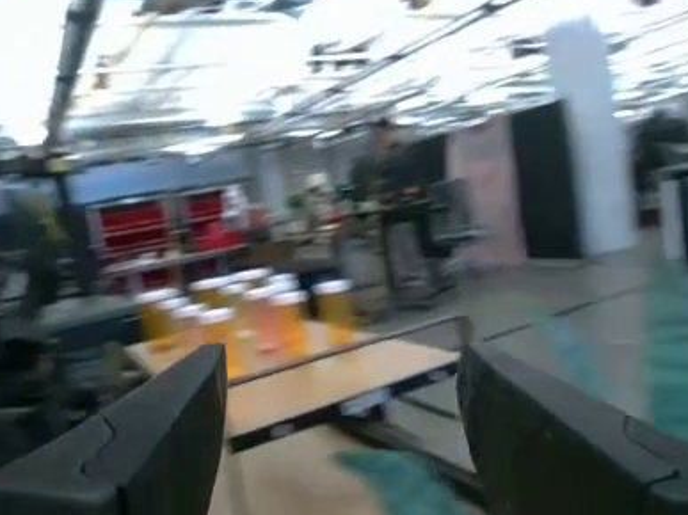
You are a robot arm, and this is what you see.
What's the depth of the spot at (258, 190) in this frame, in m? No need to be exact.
5.3
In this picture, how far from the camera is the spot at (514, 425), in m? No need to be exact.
0.1
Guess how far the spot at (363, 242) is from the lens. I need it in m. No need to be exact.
5.1
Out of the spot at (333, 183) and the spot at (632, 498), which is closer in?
spot at (632, 498)
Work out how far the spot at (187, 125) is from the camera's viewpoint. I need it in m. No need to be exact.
5.1
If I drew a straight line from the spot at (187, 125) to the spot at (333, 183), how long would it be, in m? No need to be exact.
1.4
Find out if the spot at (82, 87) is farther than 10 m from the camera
no
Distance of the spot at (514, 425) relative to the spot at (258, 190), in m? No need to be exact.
5.3
